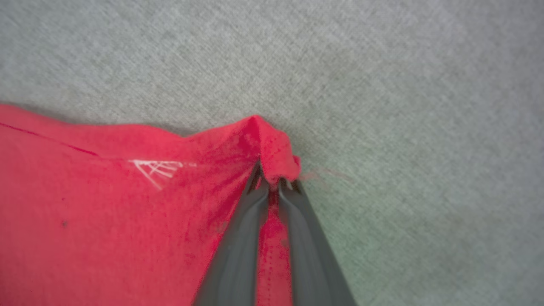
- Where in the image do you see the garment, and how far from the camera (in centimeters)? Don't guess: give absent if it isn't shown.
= (106, 199), 8.9 centimetres
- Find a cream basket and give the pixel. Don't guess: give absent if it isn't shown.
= absent
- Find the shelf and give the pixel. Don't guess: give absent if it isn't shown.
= absent
